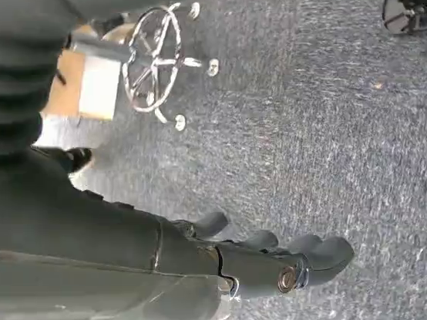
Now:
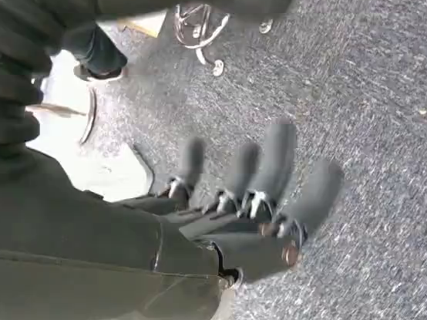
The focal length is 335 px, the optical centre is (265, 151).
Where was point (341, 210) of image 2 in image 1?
[340, 203]
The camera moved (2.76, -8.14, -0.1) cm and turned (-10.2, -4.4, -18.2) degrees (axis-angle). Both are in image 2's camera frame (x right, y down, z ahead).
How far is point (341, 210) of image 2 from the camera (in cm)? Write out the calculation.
Match in image 1: (340, 203)
Lens distortion: small
Corrected for the turn = (340, 203) rotated by (10.2, 4.4, 18.2) degrees = (355, 169)
Shift in y = 169 - 210 = -41 px
Pixels from centre = 169 - 151 = 18 px
Depth = (focal length * move down - pixels from centre * move ahead) / shift = (335 * (-8.14) - 18 * (-0.1)) / (-41) = (-2726.9 - (-1.8)) / (-41) = -2725.1 / (-41) = 66.5 cm
